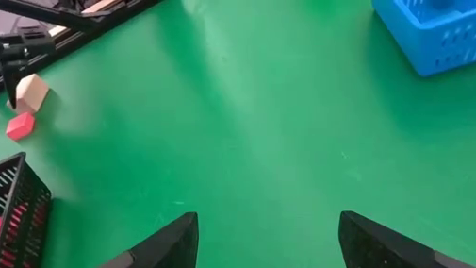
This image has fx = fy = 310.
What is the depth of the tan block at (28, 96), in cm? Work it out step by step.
Physical span ≈ 6.4 cm
Edge pixels: (20, 114), (38, 77)
Span in the image = √((38 − 20)² + (114 − 77)²) = 41 px
Depth = focal length × physical span / span in the image = 310 × 6.4 / 41 = 48.4 cm
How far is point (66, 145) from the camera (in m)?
0.38
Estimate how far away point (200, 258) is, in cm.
22.8
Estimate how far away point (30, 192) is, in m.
0.28
